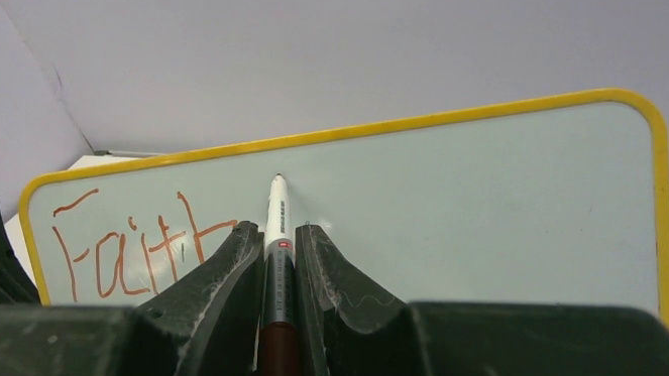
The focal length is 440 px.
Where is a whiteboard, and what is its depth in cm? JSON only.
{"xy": [494, 204], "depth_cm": 21.1}
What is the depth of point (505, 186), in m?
0.210
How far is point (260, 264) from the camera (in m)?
0.118
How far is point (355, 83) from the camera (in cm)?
57.4
